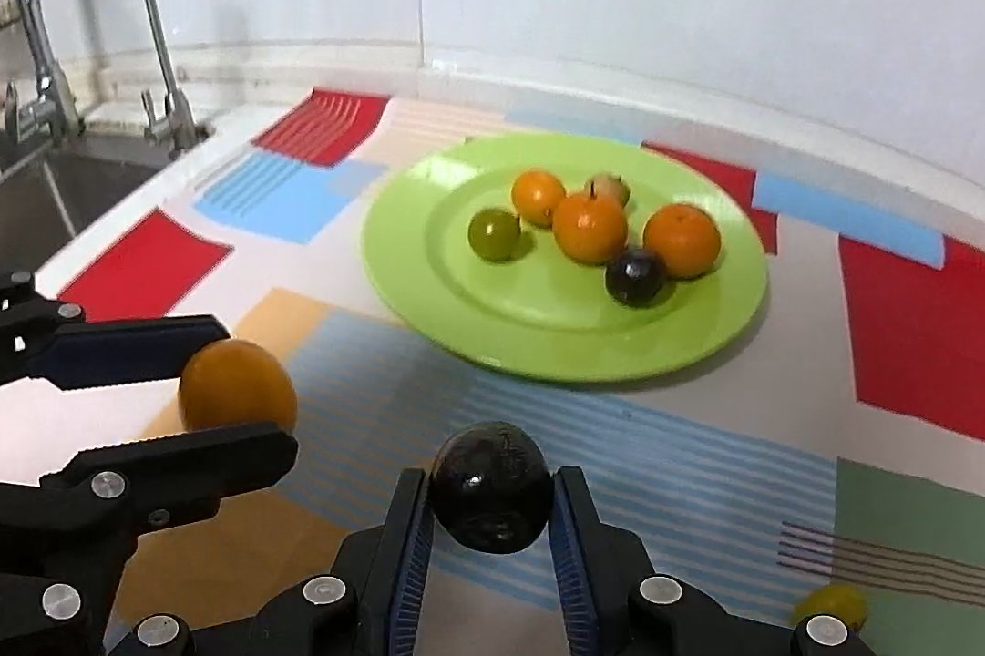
Prompt: Jaw opening for the dark plum located at (492, 497)?
Response: approx. 2.6 cm

